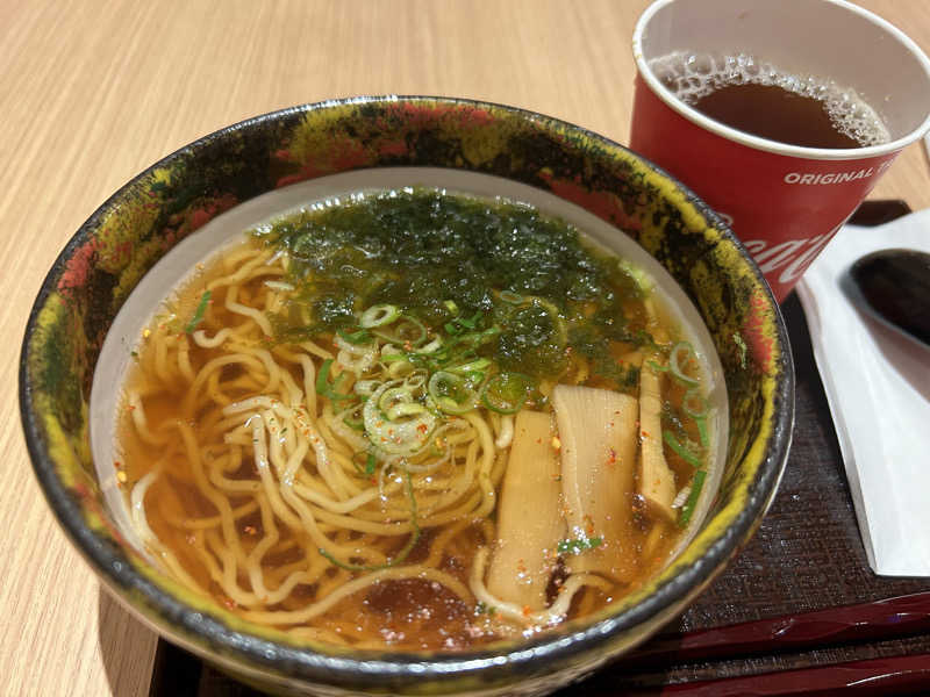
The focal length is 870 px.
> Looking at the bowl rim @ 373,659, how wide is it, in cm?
~15.8 centimeters.
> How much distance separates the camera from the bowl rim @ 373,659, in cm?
~18.2 centimeters.
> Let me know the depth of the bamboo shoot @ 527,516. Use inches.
~10.2 inches.
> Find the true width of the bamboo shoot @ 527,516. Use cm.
~1.9 centimeters.
